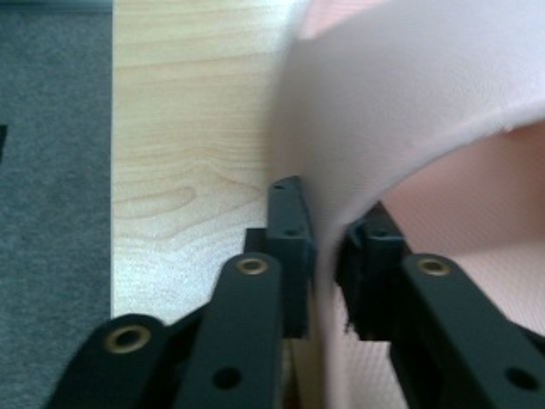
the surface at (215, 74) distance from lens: 16.2 cm.
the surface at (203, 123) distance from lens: 15.2 cm.
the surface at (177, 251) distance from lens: 13.2 cm.
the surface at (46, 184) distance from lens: 78.7 cm.
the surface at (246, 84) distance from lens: 16.2 cm.
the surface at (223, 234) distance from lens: 13.6 cm.
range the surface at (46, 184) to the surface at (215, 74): 77.1 cm.
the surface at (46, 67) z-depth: 90.3 cm.
